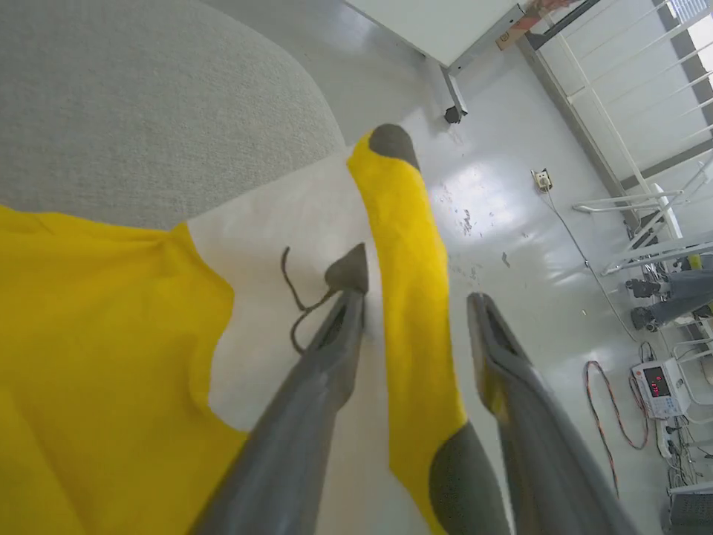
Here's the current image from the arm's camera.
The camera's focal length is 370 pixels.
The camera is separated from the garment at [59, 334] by 13.1 centimetres.
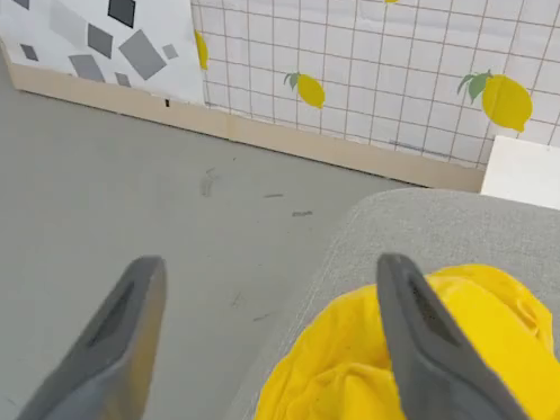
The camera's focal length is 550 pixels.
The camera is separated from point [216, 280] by 90.9 centimetres.
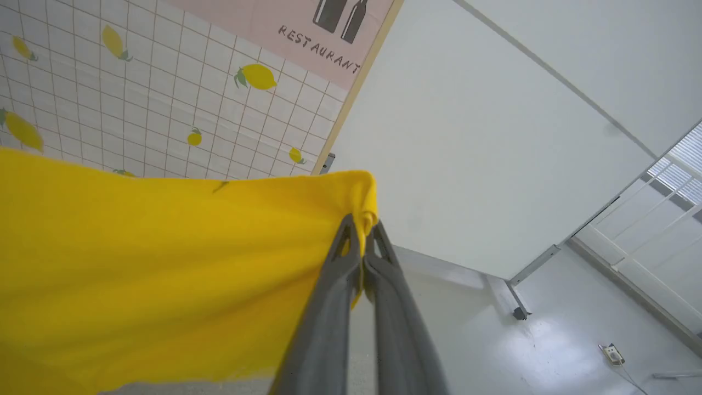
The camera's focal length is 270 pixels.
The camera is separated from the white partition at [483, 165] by 96.4 centimetres.
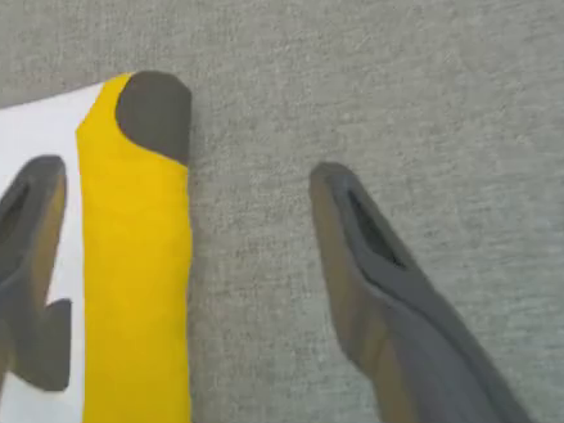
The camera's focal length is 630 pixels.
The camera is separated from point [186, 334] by 15.9 centimetres.
